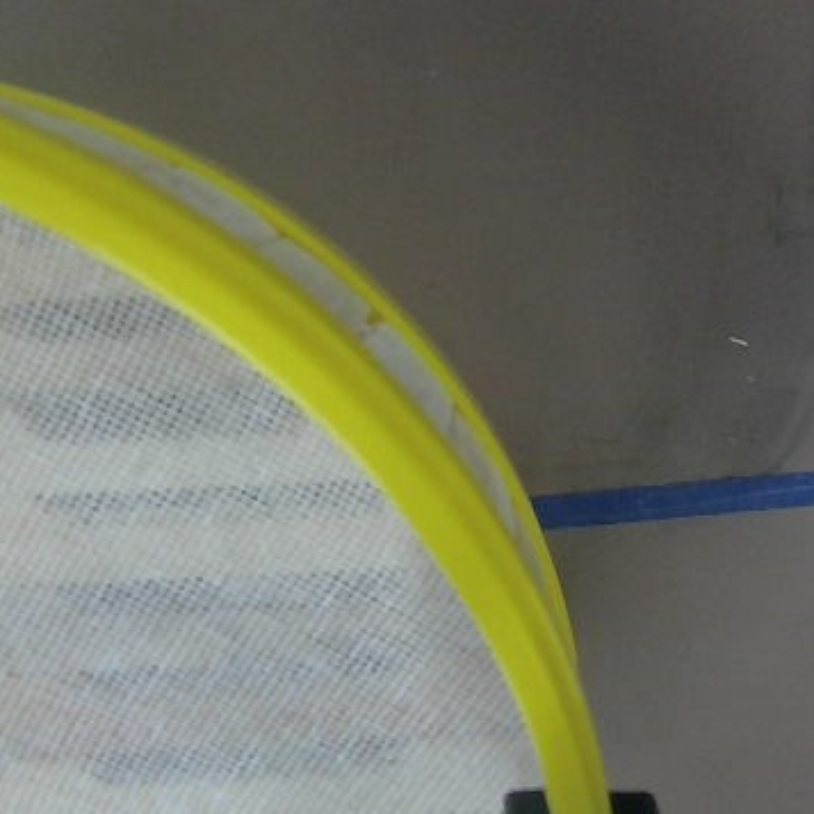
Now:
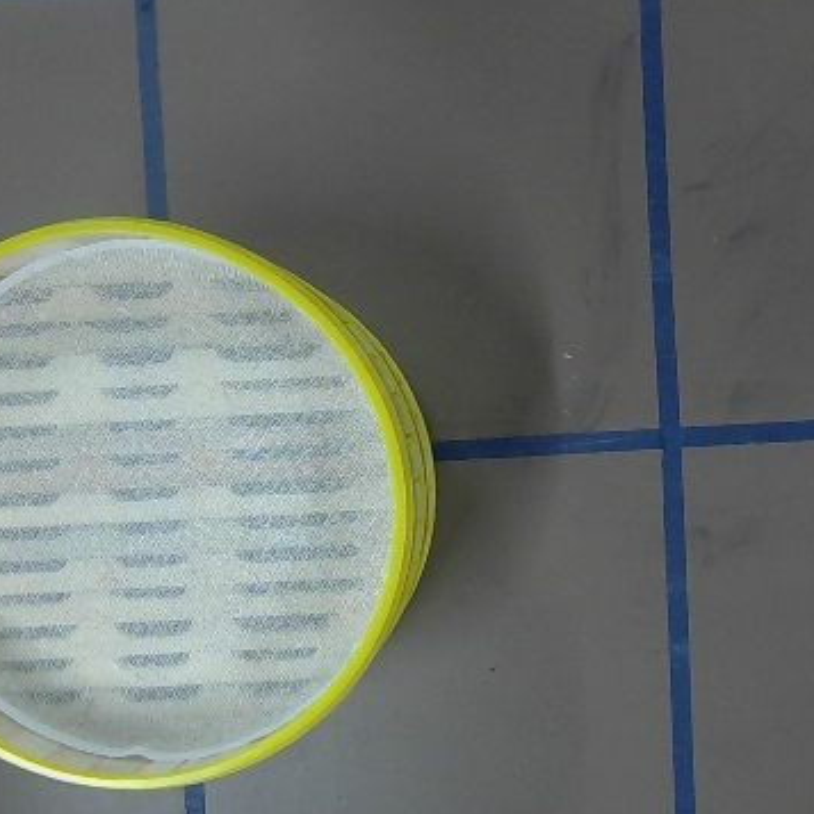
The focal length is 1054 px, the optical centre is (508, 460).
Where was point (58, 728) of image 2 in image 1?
out of view
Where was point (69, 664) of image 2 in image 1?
out of view
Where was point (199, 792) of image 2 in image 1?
out of view
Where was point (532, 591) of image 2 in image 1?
[666, 735]
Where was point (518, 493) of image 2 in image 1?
[646, 581]
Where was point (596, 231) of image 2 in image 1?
[801, 100]
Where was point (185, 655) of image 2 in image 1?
out of view
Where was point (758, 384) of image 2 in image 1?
out of view
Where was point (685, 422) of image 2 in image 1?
out of view
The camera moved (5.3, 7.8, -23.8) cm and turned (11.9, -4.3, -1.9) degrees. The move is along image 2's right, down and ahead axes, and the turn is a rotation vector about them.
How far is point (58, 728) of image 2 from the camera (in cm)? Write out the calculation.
In image 1: out of view, so can't triangulate
Estimated depth ≈ 43.0 cm
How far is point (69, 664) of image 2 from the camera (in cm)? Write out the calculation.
In image 1: out of view, so can't triangulate
Estimated depth ≈ 43.5 cm
